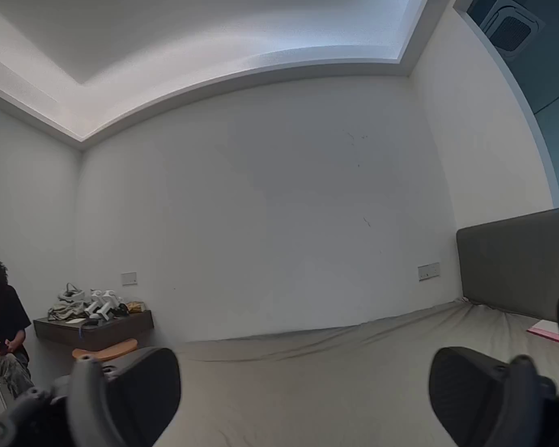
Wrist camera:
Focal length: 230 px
i need the depth for the spot at pixel (354, 258)
Report lengths in feet. approx. 4.5 ft
Check whether the distance from the camera to the spot at pixel (437, 260) exceeds 2 ft. (Y/N) Y
Quick one: depth of the spot at pixel (399, 293) (feet)? approx. 4.3 ft
If I'm looking through this camera, how far away is the spot at pixel (475, 198) (feet)? approx. 3.5 ft
Camera distance of the spot at pixel (464, 196) (feet)? approx. 3.9 ft
Give me the direct distance from the spot at pixel (228, 273) to the spot at pixel (464, 196). Report lengths in feet. approx. 5.5 ft
What is the distance between the camera and the spot at pixel (228, 273) (feet)? approx. 4.8 ft
the camera and the spot at pixel (393, 100) more than 10 ft apart? (Y/N) N
